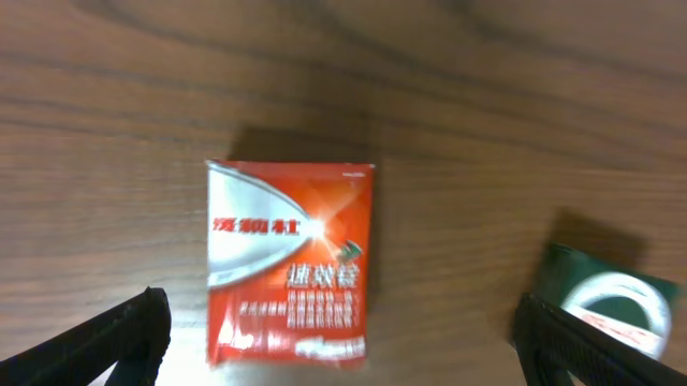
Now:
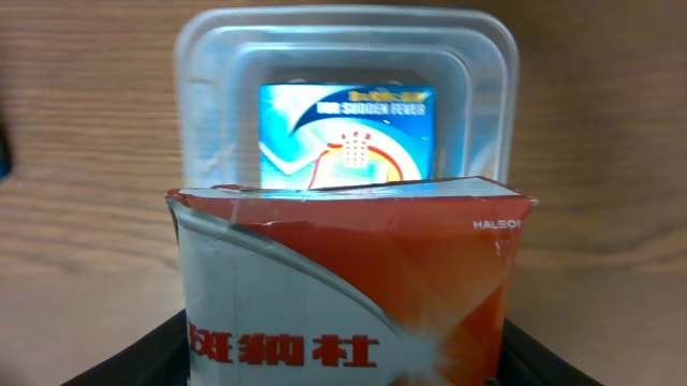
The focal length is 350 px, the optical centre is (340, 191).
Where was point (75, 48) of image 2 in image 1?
out of view
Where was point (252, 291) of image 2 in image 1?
moved
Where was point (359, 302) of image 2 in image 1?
moved
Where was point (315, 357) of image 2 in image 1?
moved
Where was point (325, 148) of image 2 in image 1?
out of view
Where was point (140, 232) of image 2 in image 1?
out of view
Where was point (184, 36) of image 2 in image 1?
out of view
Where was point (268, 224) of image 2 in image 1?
moved
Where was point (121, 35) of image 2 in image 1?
out of view
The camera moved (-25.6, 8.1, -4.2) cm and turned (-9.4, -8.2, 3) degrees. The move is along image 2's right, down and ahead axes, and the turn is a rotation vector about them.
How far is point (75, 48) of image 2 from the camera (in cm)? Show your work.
Same point in image 1: out of view, so can't triangulate
Depth ≈ 23.1 cm
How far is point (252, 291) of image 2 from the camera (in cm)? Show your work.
Same point in image 1: it moved, so can't triangulate
Depth ≈ 6.2 cm
